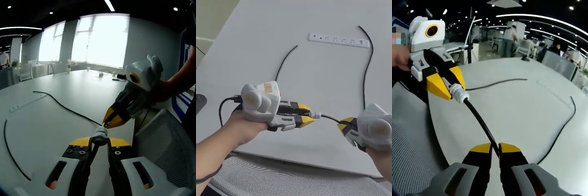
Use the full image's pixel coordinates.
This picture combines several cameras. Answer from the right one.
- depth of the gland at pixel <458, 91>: 4.5 in
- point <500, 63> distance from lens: 26.3 in
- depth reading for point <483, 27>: 154.6 in
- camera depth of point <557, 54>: 28.6 in
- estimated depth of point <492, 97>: 13.7 in
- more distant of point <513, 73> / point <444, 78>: Point <513, 73>
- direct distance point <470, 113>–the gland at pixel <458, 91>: 7.0 in
